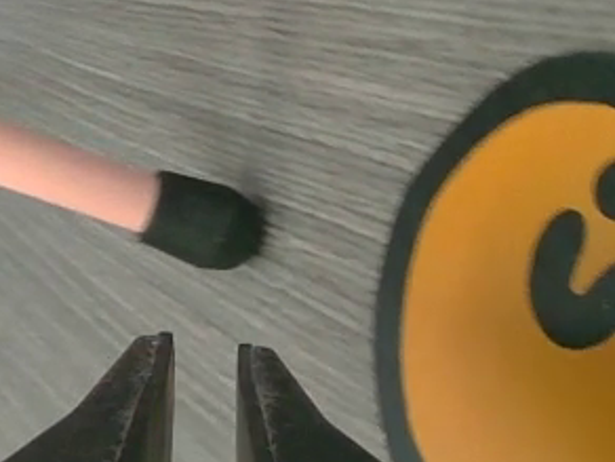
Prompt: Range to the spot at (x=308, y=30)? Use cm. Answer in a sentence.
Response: From the viewpoint of this photo, the spot at (x=308, y=30) is 20.7 centimeters away.

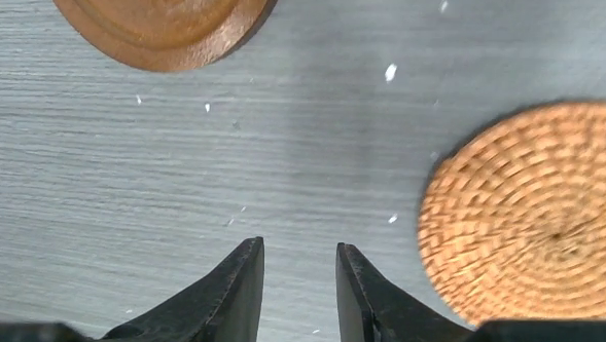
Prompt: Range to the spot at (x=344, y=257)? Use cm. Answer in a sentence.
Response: From the viewpoint of this photo, the spot at (x=344, y=257) is 12.5 centimeters away.

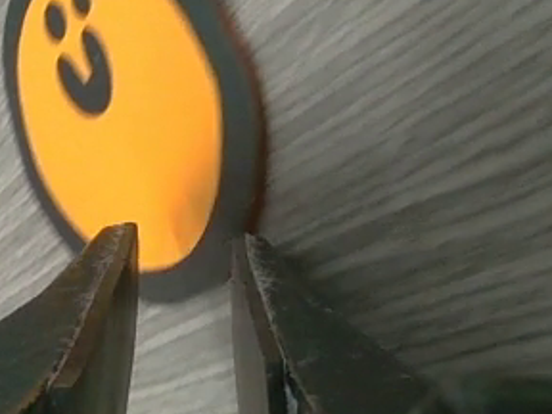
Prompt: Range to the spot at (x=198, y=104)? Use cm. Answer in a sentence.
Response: From the viewpoint of this photo, the spot at (x=198, y=104) is 15.2 centimeters away.

